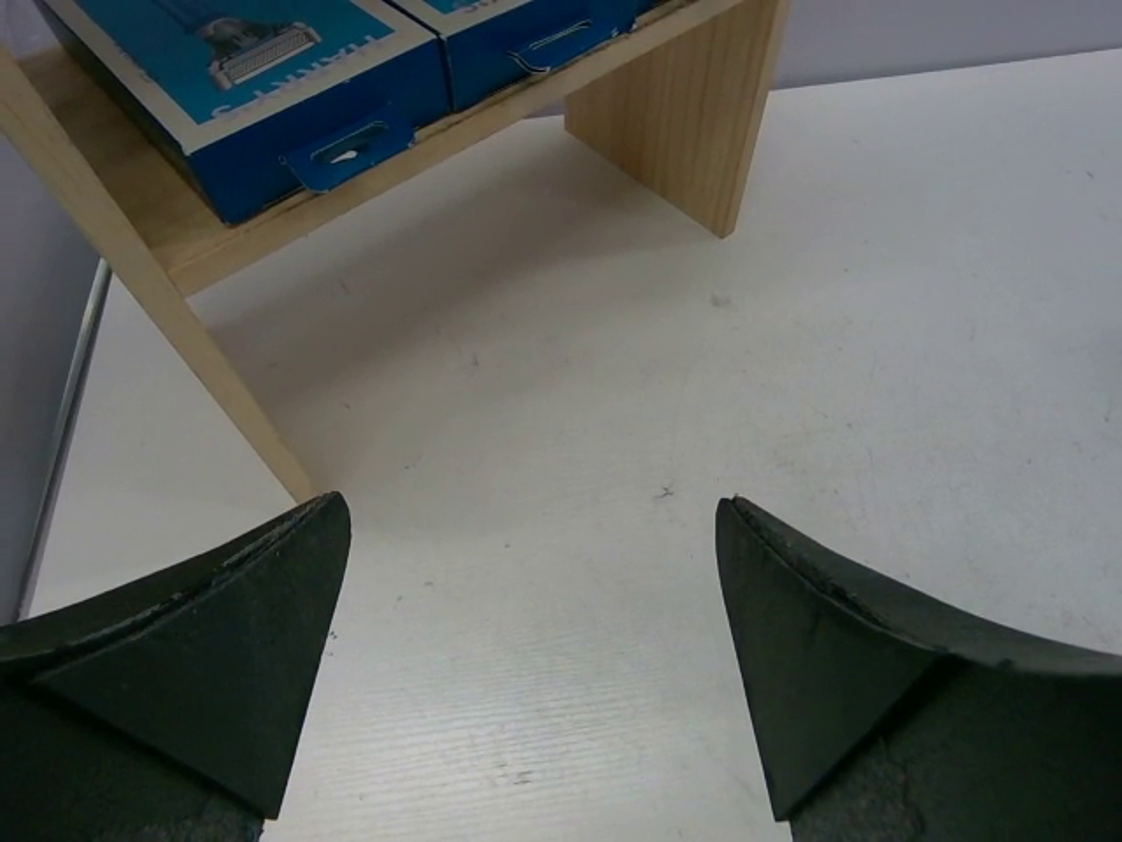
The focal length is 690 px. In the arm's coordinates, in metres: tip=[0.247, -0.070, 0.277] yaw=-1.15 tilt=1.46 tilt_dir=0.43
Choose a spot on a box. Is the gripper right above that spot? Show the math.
Box: at (270, 97)
Where the gripper would land: (561, 729)
Error right in the image ≈ -0.109 m
Error up in the image ≈ 0.180 m
Image right, in the arm's axes = (cos(yaw), sin(yaw)) = (cos(-1.15), sin(-1.15)) = (0.408, -0.913)
Image up, in the arm's axes = (-sin(yaw), cos(yaw)) = (0.913, 0.408)
Move = error right × image right + error up × image up = -0.109 × (0.408, -0.913) + 0.180 × (0.913, 0.408) = (0.120, 0.173) m
New position = tip + move = (0.247, -0.070) + (0.120, 0.173) = (0.367, 0.103) m
Distance to move = √(0.120² + 0.173²) = 0.211 m
Lined up (within 0.02 m)? 0.211 ≥ 0.02, so no
